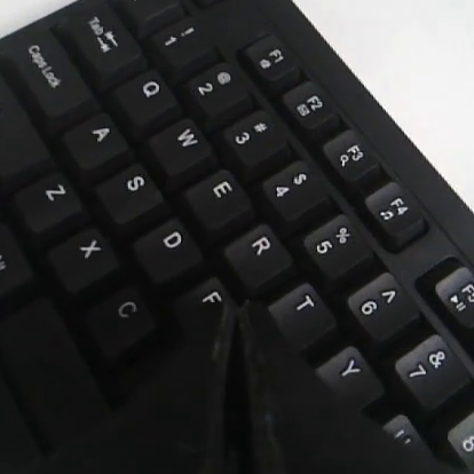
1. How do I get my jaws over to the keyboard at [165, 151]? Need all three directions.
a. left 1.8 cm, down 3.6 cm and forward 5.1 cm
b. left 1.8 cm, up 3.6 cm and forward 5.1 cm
b
